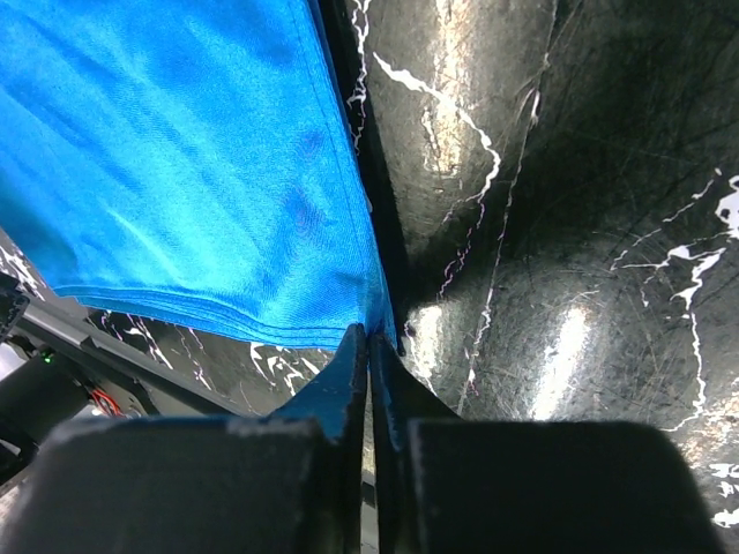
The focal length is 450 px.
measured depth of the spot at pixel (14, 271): 34 centimetres
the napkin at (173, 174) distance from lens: 16 centimetres
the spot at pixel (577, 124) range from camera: 9 centimetres
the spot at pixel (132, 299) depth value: 24 centimetres
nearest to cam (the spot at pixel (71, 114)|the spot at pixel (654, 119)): the spot at pixel (654, 119)
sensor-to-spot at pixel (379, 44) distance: 10 centimetres
